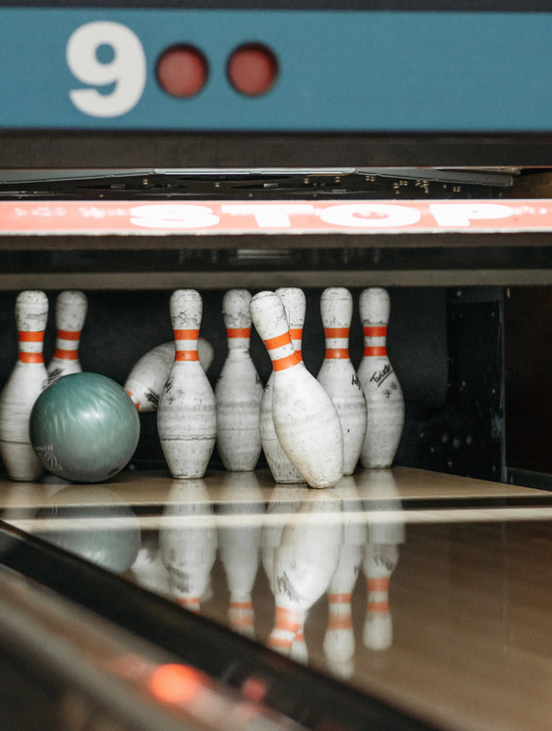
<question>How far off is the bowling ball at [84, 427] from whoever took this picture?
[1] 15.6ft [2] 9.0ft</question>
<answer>2</answer>
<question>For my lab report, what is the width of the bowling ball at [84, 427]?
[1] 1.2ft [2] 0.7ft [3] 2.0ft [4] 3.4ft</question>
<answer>2</answer>
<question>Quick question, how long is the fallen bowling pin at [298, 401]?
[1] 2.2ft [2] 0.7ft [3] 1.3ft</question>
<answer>3</answer>
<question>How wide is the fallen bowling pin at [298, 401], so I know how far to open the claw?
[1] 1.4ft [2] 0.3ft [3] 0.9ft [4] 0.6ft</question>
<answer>2</answer>
